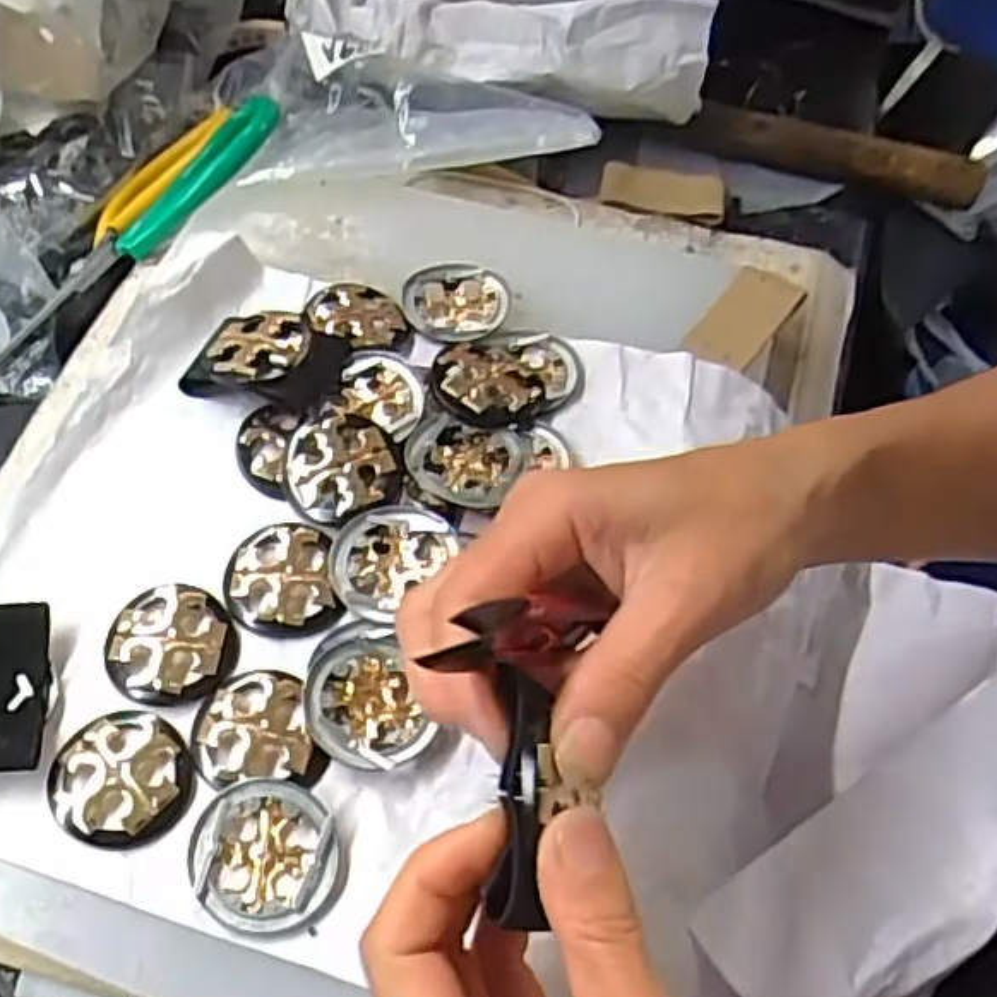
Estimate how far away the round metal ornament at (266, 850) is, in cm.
30.2
